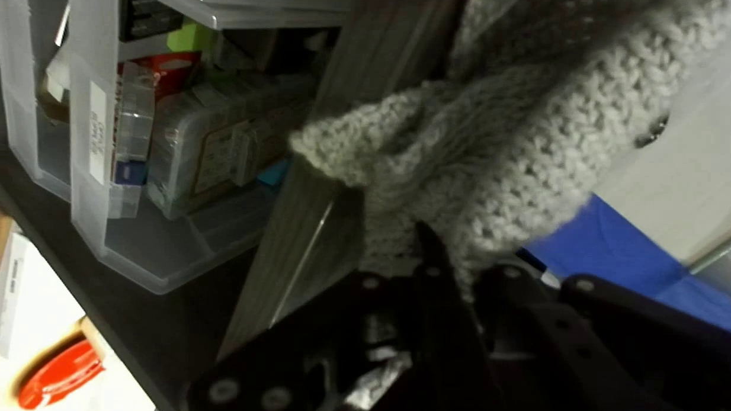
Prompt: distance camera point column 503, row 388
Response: approx. 8.5cm

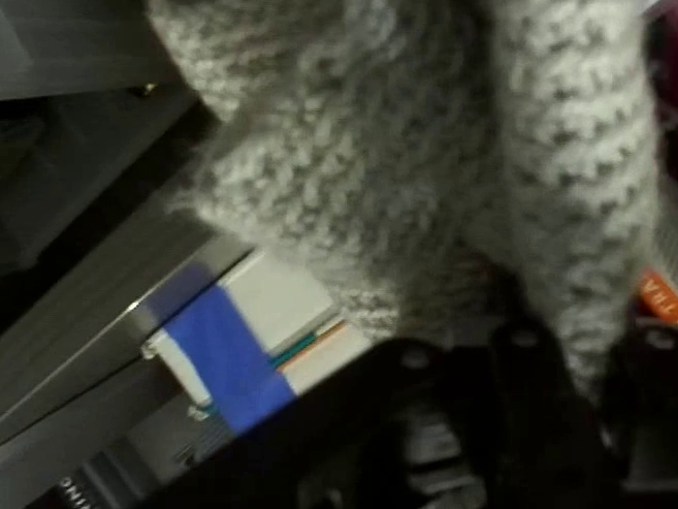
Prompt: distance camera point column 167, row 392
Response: approx. 58.5cm

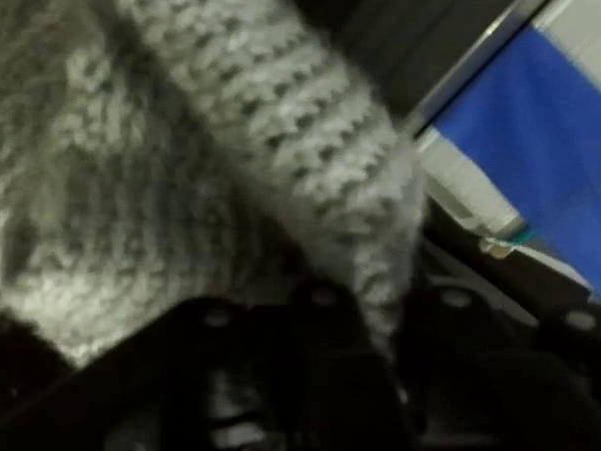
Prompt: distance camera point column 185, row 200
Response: approx. 14.4cm

